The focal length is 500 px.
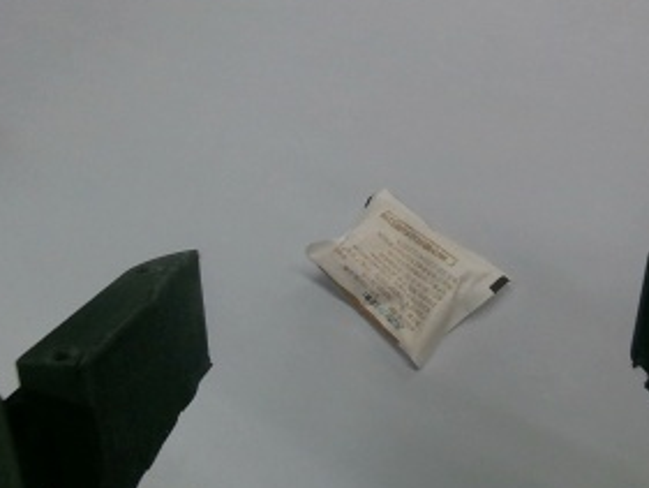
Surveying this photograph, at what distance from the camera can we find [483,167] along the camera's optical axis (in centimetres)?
21.0

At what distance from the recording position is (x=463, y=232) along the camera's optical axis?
0.19m

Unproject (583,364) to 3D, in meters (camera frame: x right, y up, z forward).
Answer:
(0.083, -0.039, 0.154)

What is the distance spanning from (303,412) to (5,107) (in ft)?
0.84

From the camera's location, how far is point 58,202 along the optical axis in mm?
243

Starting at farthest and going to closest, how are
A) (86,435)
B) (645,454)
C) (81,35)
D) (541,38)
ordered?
(81,35) > (541,38) > (645,454) > (86,435)

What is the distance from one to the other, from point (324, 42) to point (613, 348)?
220mm

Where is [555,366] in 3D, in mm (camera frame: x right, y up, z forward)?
(75, -40, 155)

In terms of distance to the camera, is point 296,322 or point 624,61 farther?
point 624,61

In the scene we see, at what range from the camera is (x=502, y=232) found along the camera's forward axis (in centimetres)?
18.9

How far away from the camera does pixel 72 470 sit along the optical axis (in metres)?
0.07

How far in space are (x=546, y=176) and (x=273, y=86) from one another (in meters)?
0.15

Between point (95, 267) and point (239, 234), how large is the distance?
6.0 cm

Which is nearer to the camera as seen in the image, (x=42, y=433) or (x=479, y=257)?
(x=42, y=433)

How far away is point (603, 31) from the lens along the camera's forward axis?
25.4 cm

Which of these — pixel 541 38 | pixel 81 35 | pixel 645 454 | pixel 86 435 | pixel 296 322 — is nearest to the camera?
pixel 86 435

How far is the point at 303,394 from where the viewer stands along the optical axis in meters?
0.17

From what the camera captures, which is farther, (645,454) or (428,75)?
(428,75)

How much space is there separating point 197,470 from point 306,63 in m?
0.21

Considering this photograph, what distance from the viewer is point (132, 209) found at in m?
0.23

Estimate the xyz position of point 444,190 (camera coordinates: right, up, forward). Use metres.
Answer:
(0.051, 0.022, 0.207)

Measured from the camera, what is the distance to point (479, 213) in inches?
7.73

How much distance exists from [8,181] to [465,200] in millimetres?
218
